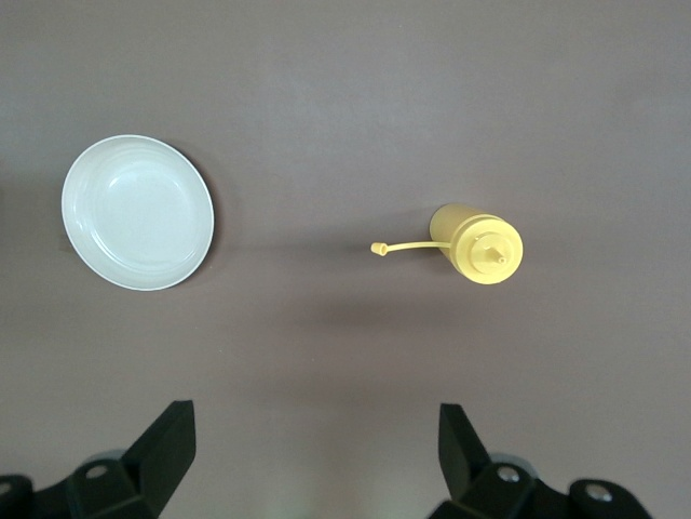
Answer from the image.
- depth reading for pixel (29, 236) (inches): 22
- viewer distance to pixel (430, 261) (inches): 22
- depth reading for pixel (149, 277) (inches): 22
- depth of pixel (205, 327) (inches): 23
- pixel (30, 336) depth from viewpoint (inches): 24
- pixel (441, 306) range from camera (inches): 22
- pixel (370, 141) observed depth (inches): 21
